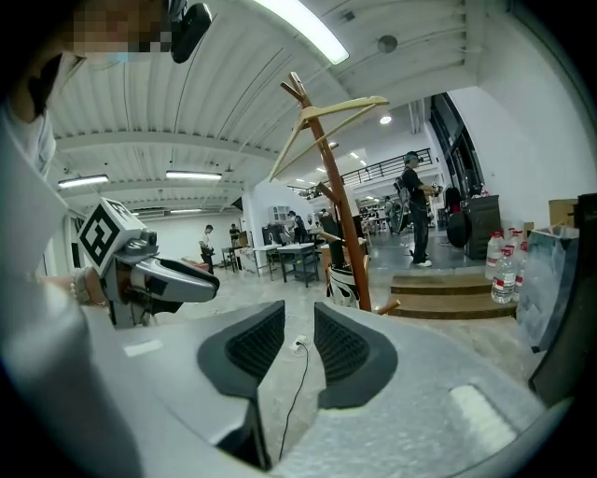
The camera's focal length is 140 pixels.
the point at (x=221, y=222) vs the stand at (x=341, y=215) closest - the stand at (x=341, y=215)
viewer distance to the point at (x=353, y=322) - 7 cm
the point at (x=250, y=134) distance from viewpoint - 206 cm
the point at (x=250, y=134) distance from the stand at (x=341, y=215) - 257 cm
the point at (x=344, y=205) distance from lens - 34 cm
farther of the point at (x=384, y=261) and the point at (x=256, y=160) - the point at (x=256, y=160)
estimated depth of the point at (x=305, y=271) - 246 cm
